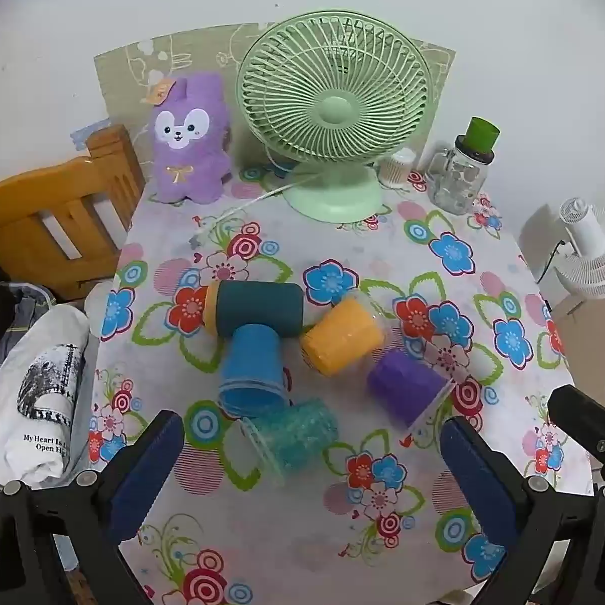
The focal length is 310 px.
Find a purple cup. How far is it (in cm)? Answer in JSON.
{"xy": [406, 386], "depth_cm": 29.9}
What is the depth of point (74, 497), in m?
0.05
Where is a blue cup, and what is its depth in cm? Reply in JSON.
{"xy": [252, 383], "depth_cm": 27.8}
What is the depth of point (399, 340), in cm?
38.6
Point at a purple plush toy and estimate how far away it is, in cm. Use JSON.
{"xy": [188, 125], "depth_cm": 36.9}
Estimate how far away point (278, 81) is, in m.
0.24
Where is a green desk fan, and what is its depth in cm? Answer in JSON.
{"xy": [333, 88], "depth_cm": 24.3}
